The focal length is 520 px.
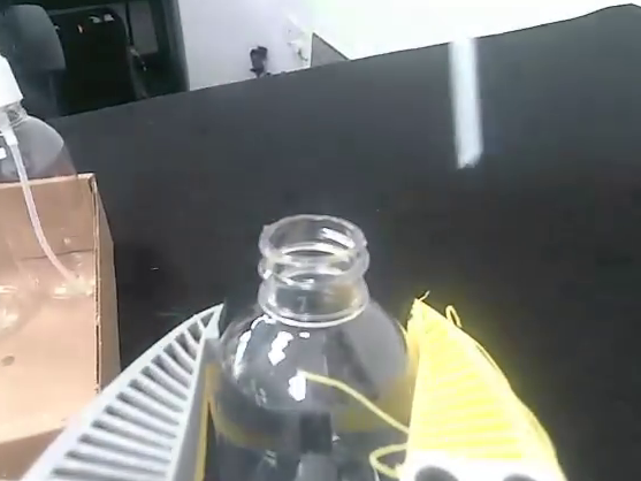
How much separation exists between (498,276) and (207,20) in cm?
156.0

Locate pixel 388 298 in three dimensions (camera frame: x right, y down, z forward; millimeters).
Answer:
(40, 34, 311)

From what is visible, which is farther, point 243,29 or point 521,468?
point 243,29

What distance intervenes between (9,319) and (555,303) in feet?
1.029

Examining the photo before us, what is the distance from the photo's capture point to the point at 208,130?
1.521 ft

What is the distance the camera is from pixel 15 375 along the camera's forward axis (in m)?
0.264

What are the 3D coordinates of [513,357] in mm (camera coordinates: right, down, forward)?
(102, 62, 282)

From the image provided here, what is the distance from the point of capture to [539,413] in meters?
0.257

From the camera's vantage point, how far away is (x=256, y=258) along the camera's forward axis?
0.336 m

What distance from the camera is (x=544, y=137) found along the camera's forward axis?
1.527 ft

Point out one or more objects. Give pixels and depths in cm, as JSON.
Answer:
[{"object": "bottle", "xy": [312, 319], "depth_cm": 10.3}, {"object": "box wall", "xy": [20, 349], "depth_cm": 27.6}]

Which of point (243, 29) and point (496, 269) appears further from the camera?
point (243, 29)

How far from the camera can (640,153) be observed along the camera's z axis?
0.446 metres

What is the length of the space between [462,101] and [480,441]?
1.559 ft

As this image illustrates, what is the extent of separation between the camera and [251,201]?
384 millimetres

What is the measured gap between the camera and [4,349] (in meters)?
0.276

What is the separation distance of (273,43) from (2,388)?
5.422 ft

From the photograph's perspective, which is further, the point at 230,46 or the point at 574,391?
the point at 230,46
